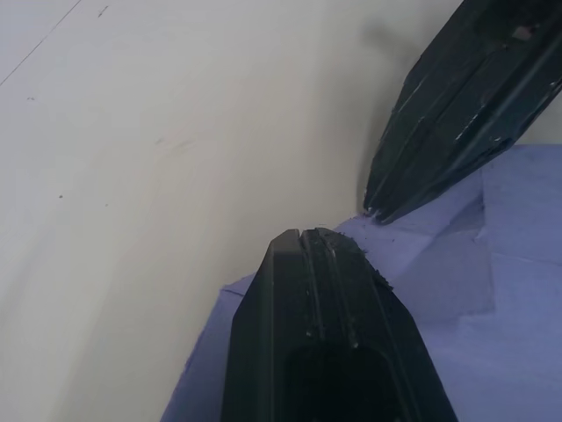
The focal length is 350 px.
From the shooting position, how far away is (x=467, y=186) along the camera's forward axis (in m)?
0.099

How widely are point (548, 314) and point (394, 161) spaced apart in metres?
0.049

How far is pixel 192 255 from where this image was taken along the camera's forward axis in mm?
104

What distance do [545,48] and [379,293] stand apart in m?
0.065

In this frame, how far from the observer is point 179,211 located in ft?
0.374

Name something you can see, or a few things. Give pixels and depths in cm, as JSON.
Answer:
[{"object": "sheet", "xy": [501, 344], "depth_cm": 7.6}]

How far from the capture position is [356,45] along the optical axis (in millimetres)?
142

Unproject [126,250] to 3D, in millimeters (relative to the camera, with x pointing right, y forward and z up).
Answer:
(-49, 110, -12)

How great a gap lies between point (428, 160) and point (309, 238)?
0.114 feet

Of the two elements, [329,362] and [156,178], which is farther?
[156,178]

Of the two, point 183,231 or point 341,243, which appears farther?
point 183,231

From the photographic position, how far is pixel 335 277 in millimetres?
66

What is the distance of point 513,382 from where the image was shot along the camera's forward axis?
7.3cm

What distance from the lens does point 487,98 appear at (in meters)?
0.078

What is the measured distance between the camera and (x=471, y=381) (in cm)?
7.4

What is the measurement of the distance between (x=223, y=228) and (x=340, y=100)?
6.5cm

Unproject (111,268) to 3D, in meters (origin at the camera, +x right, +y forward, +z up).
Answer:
(-0.053, 0.107, -0.018)

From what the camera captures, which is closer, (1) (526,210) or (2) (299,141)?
(1) (526,210)
